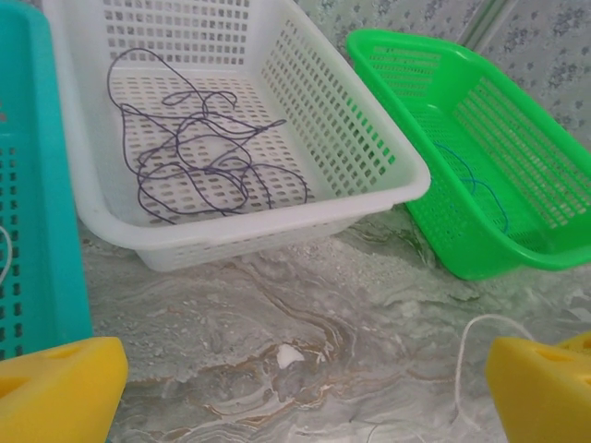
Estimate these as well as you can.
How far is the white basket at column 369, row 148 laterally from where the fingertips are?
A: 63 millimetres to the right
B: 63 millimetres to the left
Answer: A: 63 millimetres to the right
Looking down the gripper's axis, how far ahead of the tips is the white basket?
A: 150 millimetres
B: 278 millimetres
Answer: B: 278 millimetres
